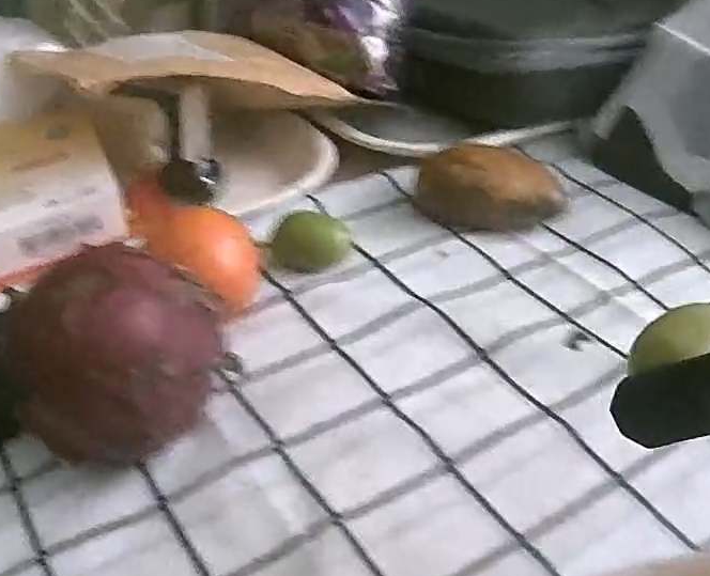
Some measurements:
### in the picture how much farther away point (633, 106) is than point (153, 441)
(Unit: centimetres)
approximately 18.8 cm

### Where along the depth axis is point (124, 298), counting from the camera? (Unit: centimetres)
approximately 24.5 cm

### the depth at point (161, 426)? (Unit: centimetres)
approximately 25.3 cm

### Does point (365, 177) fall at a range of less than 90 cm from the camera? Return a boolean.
true

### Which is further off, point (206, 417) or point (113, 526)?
point (206, 417)

